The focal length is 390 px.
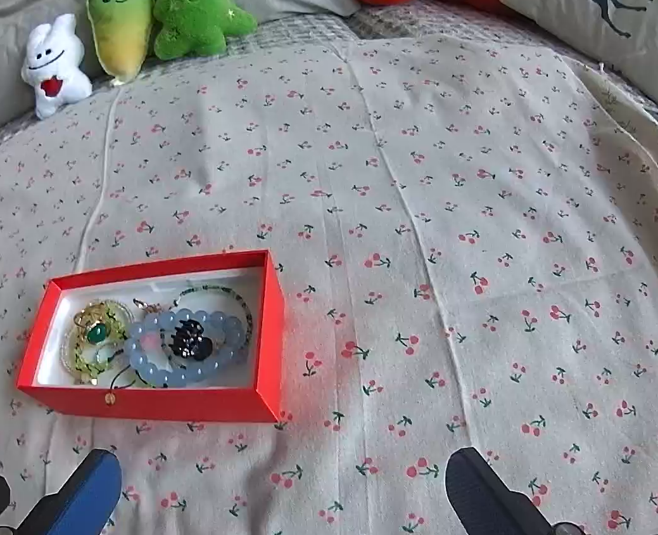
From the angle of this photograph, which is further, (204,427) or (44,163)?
(44,163)

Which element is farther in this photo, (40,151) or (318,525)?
(40,151)

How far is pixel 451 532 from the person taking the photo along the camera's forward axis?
0.568 feet

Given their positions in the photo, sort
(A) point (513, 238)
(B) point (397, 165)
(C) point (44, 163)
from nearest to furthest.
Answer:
(A) point (513, 238) → (B) point (397, 165) → (C) point (44, 163)

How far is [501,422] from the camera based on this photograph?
8.28 inches

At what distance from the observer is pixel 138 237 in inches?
12.58

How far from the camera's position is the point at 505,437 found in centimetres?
20.4

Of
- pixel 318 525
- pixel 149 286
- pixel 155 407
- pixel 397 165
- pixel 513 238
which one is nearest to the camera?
pixel 318 525

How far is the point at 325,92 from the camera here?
1.331ft

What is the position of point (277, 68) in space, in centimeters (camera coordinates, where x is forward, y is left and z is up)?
(42.5, 5.4, 24.4)

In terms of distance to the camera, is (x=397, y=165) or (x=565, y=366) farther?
(x=397, y=165)

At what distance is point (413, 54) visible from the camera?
1.451ft

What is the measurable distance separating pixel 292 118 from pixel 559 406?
1.178 ft

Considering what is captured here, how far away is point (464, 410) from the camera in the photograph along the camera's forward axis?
217mm

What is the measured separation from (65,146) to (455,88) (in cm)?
47.6

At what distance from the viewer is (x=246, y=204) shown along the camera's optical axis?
32.9 cm

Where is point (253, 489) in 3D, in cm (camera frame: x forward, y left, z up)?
(19.9, 4.3, -12.9)

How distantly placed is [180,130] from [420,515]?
16.54 inches

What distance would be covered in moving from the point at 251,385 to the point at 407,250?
15.6 centimetres

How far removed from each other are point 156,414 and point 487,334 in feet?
0.744

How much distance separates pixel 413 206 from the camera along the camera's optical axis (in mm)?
321

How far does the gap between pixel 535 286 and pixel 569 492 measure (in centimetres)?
14.8

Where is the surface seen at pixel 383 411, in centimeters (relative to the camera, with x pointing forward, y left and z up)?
(22.1, -3.4, -8.5)
